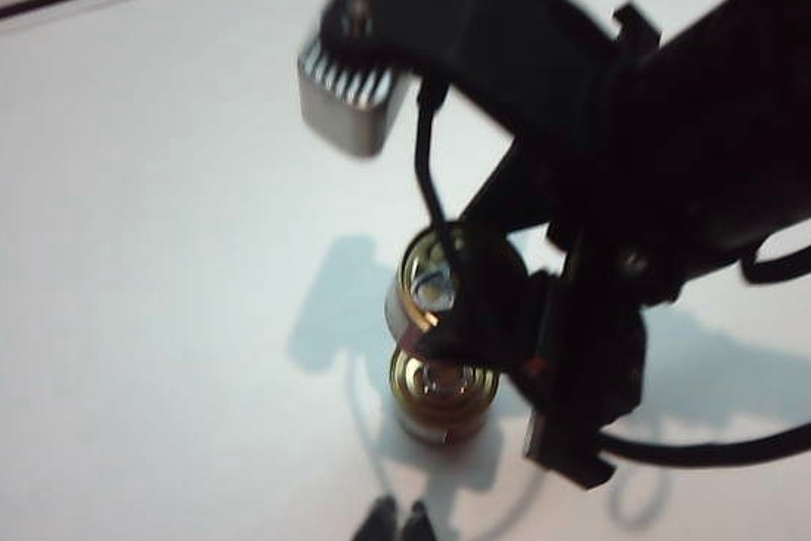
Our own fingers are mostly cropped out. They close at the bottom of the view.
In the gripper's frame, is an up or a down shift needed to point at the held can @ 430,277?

For pointing at the held can @ 430,277, the required vertical shift in the end effector's frame is down.

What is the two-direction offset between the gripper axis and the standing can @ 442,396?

Shift 0.3 cm to the left and 12.0 cm down.

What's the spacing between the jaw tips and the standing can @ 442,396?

I'd put it at 20.5 cm.

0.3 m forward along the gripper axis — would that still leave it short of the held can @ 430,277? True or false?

False.

